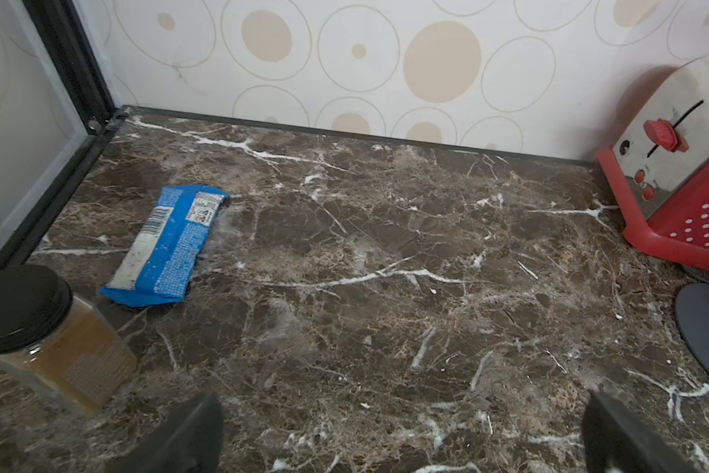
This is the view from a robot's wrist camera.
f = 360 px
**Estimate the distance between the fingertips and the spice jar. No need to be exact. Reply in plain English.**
My estimate: 21 cm.

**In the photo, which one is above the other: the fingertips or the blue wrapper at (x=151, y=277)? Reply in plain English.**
The blue wrapper at (x=151, y=277) appears above the fingertips in the photo.

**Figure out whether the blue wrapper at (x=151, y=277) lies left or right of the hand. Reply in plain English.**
Left, I think.

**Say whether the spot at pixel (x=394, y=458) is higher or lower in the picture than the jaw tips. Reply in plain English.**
The spot at pixel (x=394, y=458) is lower in the picture.

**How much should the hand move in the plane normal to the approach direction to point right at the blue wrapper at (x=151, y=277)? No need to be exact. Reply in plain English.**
Move 21 cm left and 10 cm down.

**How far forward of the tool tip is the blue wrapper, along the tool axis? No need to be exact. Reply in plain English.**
19 cm from the fingertips.

